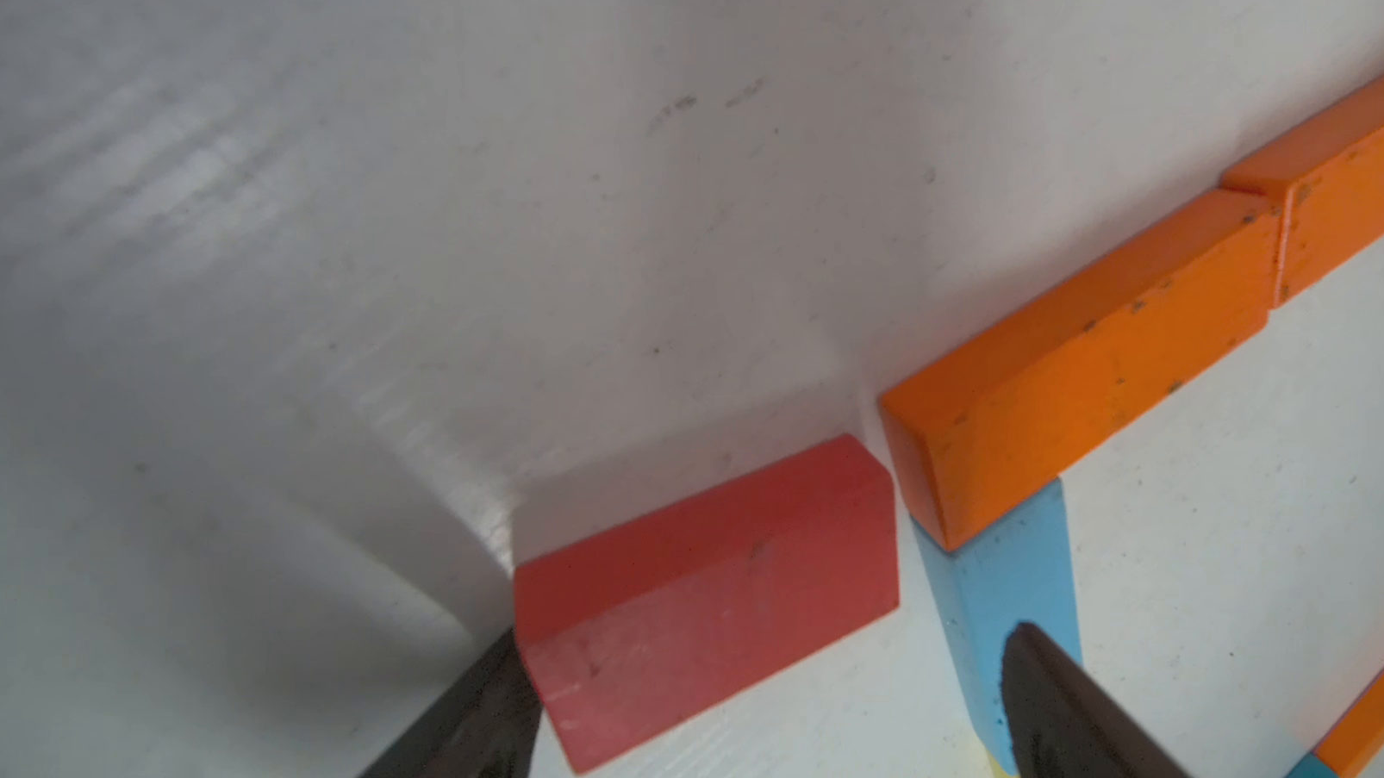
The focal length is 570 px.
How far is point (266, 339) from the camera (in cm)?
6.7
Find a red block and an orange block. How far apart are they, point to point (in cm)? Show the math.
Red block: at (670, 610), depth ≈ 8.6 cm
Orange block: at (992, 420), depth ≈ 10.2 cm
Difference across the image ≈ 6.0 cm
Depth difference = 10.2 - 8.6 = 1.6 cm
Total distance = √(difference across the image² + depth difference²) = √(6.0² + 1.6²) = 6.2 cm
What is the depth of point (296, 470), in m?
0.07
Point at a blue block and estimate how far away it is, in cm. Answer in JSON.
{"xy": [1003, 581], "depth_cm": 12.0}
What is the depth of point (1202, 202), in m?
0.12
